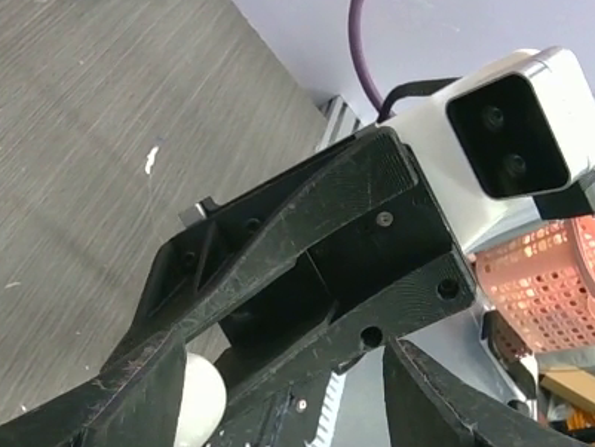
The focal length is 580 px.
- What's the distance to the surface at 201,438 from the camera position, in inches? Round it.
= 6
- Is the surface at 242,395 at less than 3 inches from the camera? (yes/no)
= no
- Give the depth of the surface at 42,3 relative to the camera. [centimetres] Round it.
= 46
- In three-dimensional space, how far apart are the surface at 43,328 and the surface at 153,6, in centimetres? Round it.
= 34
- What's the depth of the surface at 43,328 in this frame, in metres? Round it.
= 0.36
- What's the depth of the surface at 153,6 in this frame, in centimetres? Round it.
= 57
